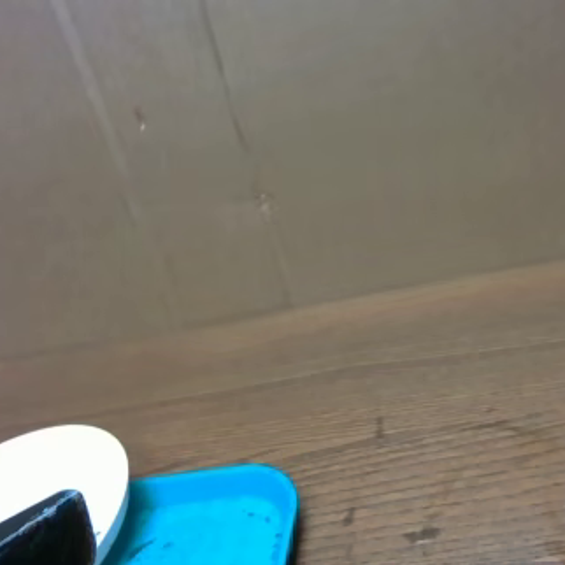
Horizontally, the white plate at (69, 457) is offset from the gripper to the left.
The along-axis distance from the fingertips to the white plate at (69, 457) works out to 0.26 m.
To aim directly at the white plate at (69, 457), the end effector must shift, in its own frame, down.
